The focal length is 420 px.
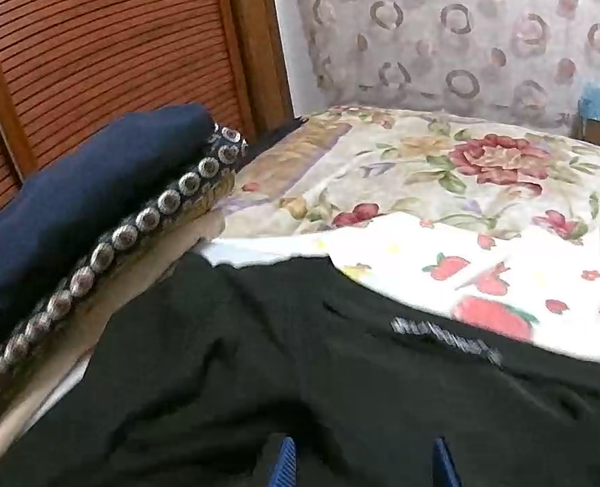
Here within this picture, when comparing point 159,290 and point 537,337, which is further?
point 159,290

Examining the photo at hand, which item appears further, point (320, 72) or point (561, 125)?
point (320, 72)

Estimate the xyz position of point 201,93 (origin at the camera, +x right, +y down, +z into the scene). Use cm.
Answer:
(-27.8, -42.3, 111.6)

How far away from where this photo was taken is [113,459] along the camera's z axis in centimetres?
16.2

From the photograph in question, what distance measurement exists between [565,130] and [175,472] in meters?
1.92

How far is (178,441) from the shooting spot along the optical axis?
0.17 meters

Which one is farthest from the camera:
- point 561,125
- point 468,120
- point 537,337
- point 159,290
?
point 561,125

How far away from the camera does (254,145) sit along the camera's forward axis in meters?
1.22

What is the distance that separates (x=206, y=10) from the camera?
41.24 inches

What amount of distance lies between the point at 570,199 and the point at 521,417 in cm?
80.6

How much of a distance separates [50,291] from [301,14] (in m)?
2.12

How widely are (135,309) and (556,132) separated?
186.8 cm

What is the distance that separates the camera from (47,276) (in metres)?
0.24

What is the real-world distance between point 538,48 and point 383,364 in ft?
5.88

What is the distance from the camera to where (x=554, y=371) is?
0.530ft

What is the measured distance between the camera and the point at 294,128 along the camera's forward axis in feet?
4.23

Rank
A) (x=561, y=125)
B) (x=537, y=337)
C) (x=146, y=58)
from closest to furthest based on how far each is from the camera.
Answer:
(x=537, y=337) < (x=146, y=58) < (x=561, y=125)

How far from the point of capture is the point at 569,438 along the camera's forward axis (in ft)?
0.43

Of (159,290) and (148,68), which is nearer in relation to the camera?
(159,290)

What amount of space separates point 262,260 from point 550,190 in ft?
2.56

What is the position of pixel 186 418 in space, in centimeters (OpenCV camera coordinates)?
(-5.3, 7.5, 17.4)

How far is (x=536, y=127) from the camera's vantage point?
1.63 m

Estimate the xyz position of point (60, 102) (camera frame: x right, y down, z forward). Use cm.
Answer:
(-51.1, -32.5, 77.3)
